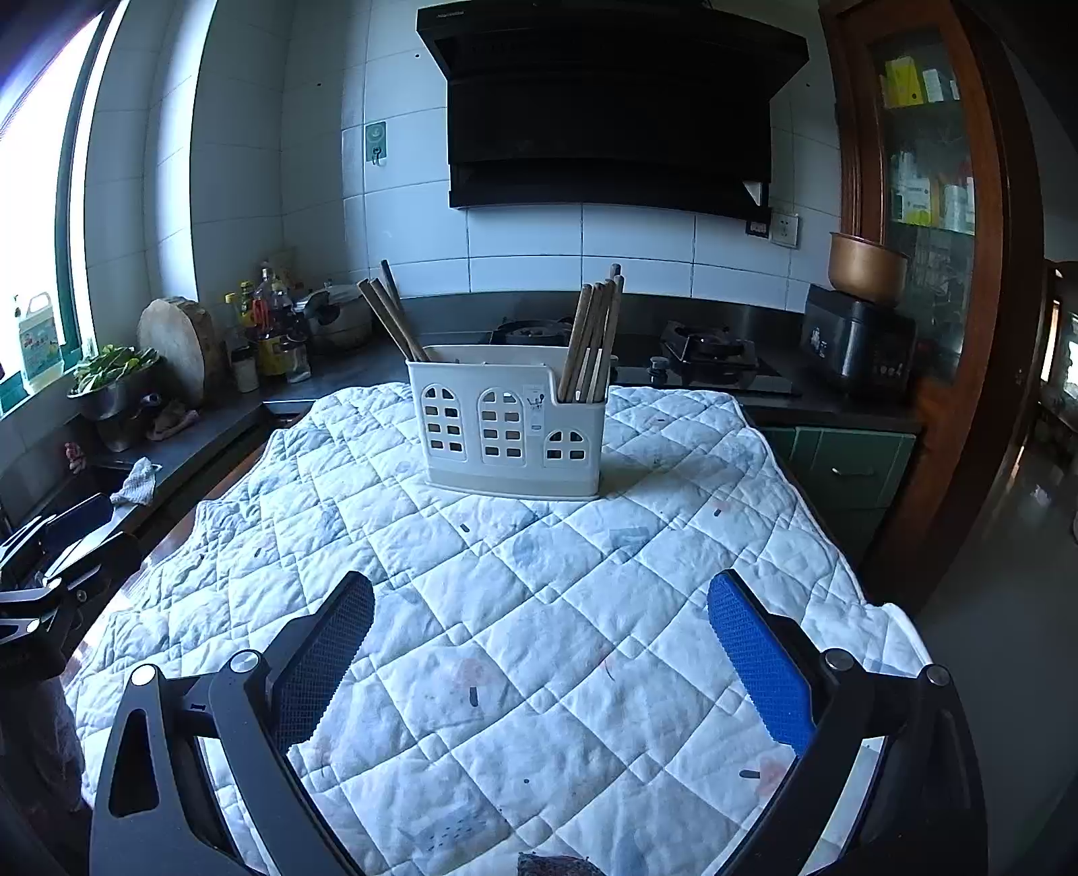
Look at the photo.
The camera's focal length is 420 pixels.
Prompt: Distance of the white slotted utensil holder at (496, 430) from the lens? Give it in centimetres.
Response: 40.1

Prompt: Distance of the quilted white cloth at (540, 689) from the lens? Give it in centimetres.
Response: 24.6

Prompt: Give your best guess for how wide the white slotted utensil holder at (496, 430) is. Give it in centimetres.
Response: 18.9

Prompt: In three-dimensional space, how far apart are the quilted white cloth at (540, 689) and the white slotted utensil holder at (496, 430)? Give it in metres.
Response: 0.241

